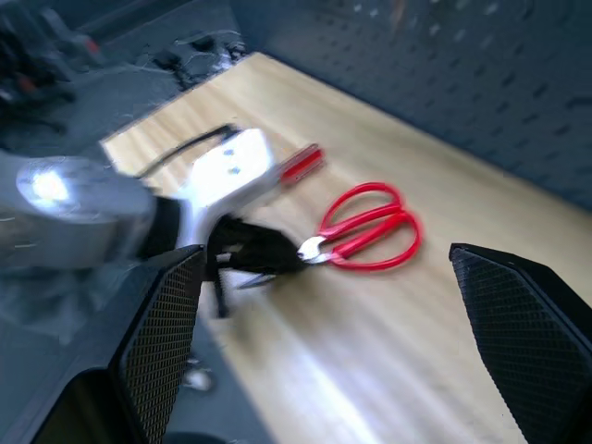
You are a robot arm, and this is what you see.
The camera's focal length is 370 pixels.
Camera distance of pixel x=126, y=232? 0.219 m.
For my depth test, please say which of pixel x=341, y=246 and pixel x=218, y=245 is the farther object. Pixel x=341, y=246.
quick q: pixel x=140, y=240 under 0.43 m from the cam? Yes.
